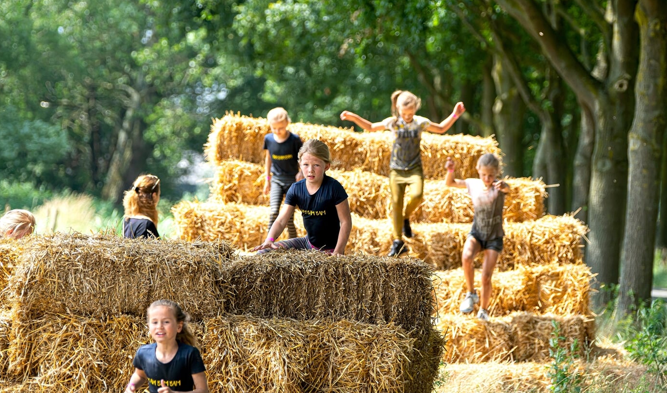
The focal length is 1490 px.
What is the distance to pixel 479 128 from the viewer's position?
1474 inches

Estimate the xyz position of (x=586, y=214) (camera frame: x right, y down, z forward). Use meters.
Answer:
(4.96, 0.35, 29.20)

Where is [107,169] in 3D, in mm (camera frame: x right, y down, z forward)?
(-11830, -1403, 78014)

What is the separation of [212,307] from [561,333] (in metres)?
6.29

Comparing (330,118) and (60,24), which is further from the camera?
(60,24)

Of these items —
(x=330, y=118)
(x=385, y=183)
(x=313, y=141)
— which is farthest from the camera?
(x=330, y=118)

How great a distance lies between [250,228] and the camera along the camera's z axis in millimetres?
16236

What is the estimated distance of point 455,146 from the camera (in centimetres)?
1881

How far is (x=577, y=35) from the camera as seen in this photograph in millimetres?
36332

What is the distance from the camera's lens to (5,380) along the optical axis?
9668mm

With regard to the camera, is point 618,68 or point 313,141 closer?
point 313,141

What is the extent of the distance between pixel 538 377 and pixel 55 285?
559cm

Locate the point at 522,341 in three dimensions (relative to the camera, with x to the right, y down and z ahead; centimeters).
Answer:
(186, 143, 1470)

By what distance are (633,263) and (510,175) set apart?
41.0 feet

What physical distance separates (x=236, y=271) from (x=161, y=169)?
2694 inches

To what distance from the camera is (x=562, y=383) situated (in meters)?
11.9

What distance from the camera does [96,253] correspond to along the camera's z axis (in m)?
9.39

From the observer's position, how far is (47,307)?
374 inches

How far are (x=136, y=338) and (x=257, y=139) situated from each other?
8829 mm

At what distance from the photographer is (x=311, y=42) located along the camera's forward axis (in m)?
38.5

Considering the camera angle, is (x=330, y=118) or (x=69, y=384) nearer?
(x=69, y=384)

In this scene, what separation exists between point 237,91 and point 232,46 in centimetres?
2138

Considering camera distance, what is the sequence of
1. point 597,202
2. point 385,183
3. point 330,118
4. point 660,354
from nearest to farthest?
point 660,354
point 385,183
point 597,202
point 330,118
